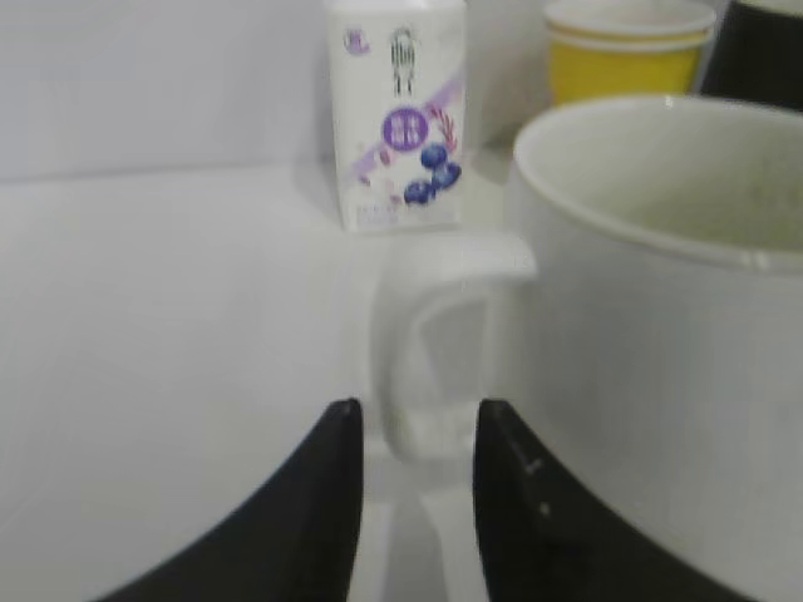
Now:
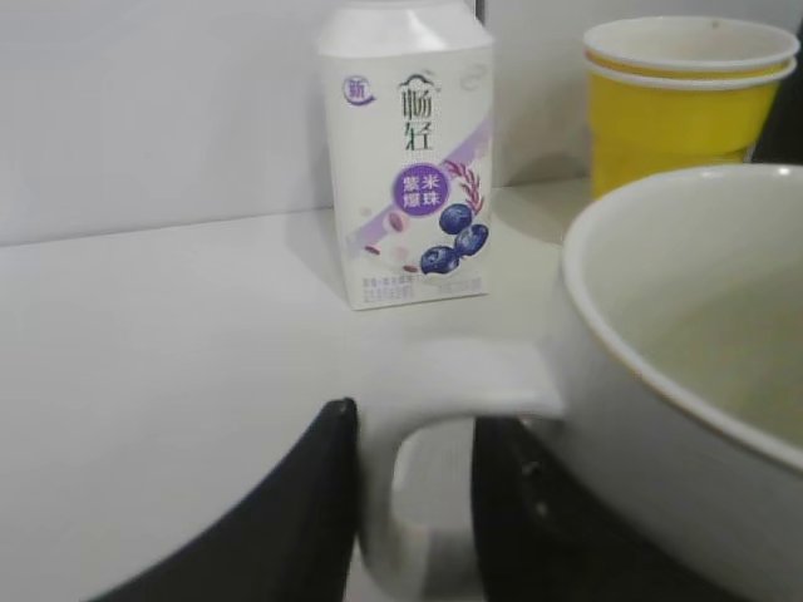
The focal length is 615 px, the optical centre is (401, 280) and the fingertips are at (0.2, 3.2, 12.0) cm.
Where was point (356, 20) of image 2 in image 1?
out of view
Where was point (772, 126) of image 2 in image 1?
[694, 87]
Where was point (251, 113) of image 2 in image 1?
[266, 72]
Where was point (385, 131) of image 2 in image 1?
[377, 77]
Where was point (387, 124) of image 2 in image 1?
[378, 72]
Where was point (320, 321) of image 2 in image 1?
[321, 240]
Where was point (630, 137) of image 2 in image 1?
[579, 92]
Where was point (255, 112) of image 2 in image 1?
[269, 71]
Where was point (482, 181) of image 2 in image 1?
[456, 125]
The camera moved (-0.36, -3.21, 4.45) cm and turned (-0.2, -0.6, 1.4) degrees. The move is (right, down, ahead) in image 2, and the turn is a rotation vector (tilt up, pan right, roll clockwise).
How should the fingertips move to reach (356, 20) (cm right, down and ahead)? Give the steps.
In image 1: out of view, so can't triangulate
Depth: about 18.9 cm
Right of the camera = (x - centre x) * depth / focal length = (356 - 401) * 18.9 / 615 = -1.4 cm
Down from the camera = (y - centre y) * depth / focal length = (20 - 280) * 18.9 / 615 = -8.0 cm
Offset = (right, down, depth) - fingertips = (-1.4, -8.0, 18.9) - (0.2, 3.2, 12.0) = (-1.6, -11.2, 6.9) cm
Would the fingertips close on that exact spot? no
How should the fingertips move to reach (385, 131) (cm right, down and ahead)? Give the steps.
In image 1: (377, 77)
Lens distortion: small
With the camera's turn undone = (377, 77) rotated by (0.2, 0.6, -1.4) degrees = (378, 75)
Shift in y = 75 - 131 = -56 px
Pixels from centre = 75 - 280 = -205 px
Depth = (focal length * move down - pixels from centre * move ahead) / shift = (615 * (-3.21) - (-205) * 4.45) / (-56) = (-1974.15 - (-912.25)) / (-56) = -1061.9 / (-56) = 19.0 cm
Right of the camera = (x - centre x) * depth / focal length = (385 - 401) * 19.0 / 615 = -0.5 cm
Down from the camera = (y - centre y) * depth / focal length = (131 - 280) * 19.0 / 615 = -4.6 cm
Offset = (right, down, depth) - fingertips = (-0.5, -4.6, 19.0) - (0.2, 3.2, 12.0) = (-0.7, -7.8, 7.0) cm
Would the fingertips close on that exact spot? no
